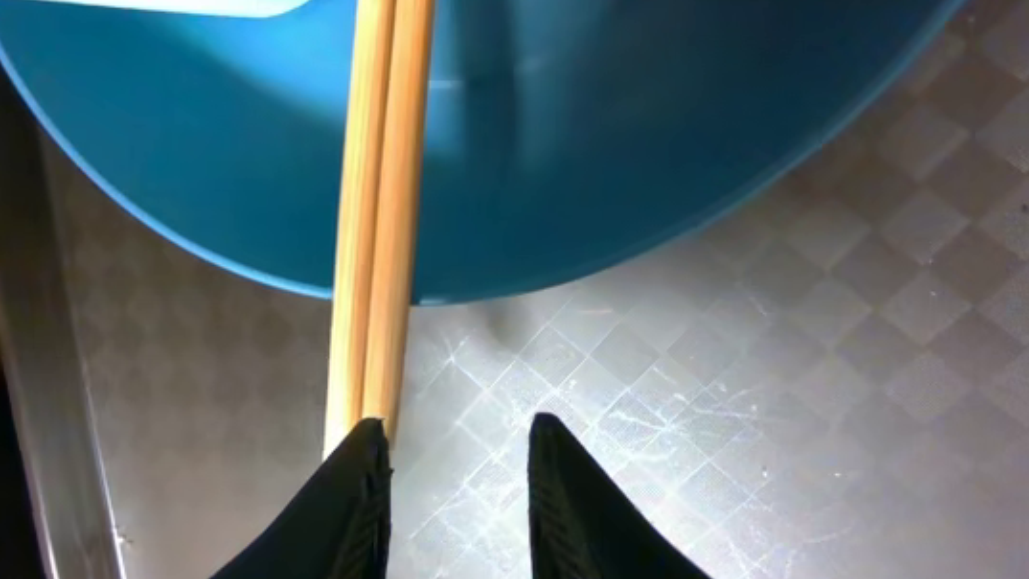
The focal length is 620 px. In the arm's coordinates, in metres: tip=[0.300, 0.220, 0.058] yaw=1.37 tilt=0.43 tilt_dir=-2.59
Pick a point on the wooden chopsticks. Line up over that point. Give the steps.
Wooden chopsticks: at (384, 186)
Where the gripper would land: (523, 348)
Offset right in the image ≈ -0.015 m
Offset up in the image ≈ 0.043 m
Image right, in the arm's axes = (cos(yaw), sin(yaw)) = (cos(1.37), sin(1.37)) = (0.199, 0.980)
Image up, in the arm's axes = (-sin(yaw), cos(yaw)) = (-0.980, 0.199)
Move = offset right × image right + offset up × image up = -0.015 × (0.199, 0.980) + 0.043 × (-0.980, 0.199) = (-0.045, -0.006) m
New position = tip + move = (0.300, 0.220) + (-0.045, -0.006) = (0.255, 0.214) m
Distance to move = √((-0.045)² + (-0.006)²) = 0.045 m
Lined up to begin with (within 0.02 m)? 0.045 ≥ 0.02, so no
